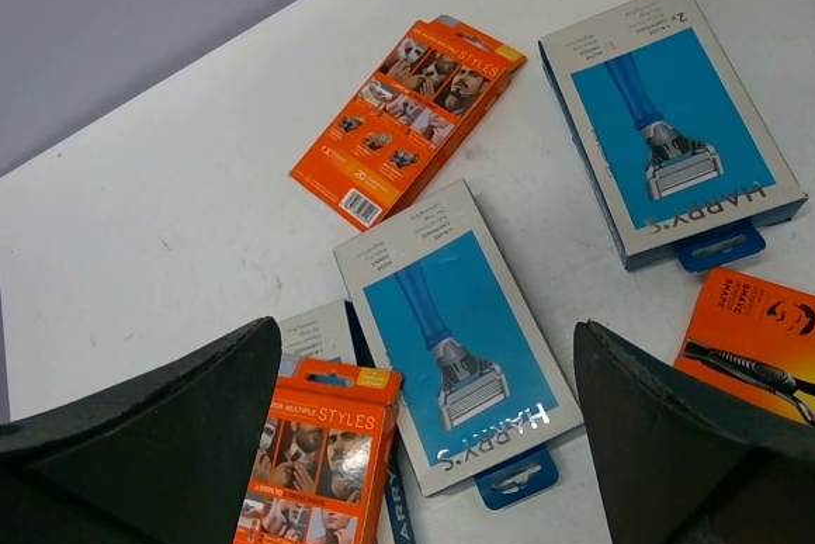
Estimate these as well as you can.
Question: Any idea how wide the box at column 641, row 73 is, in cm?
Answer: Around 11.4 cm, I'd say.

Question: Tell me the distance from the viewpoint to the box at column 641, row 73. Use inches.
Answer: The camera is 15.3 in from the box at column 641, row 73.

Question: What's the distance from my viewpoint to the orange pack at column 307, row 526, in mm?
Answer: Somewhere near 331 mm.

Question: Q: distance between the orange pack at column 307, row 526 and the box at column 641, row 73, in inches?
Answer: I get 14.7 in.

